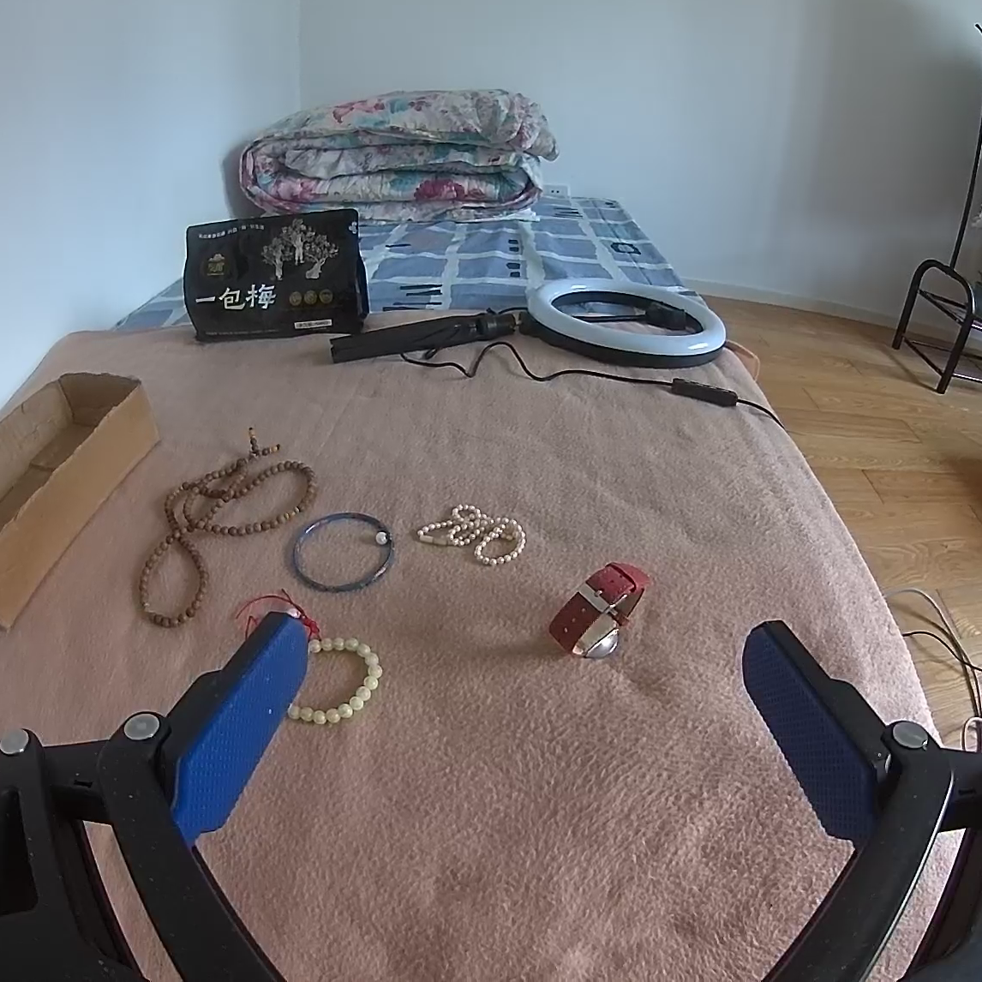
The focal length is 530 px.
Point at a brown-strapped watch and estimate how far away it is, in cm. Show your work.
Pixel: (589, 624)
Endpoints: (573, 655), (619, 563)
Apparent span = sqrt((619 - 573)**2 + (655 - 563)**2) = 103 px
Real span ~ 5.4 cm
Depth = focal length * real span / apparent span = 530 * 5.4 / 103 = 27.8 cm
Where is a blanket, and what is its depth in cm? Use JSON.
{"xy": [398, 156], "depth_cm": 103.5}
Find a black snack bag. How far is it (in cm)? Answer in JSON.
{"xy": [266, 276], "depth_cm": 55.8}
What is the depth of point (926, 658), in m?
0.614
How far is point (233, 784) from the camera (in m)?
0.069
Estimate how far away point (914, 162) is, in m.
1.299
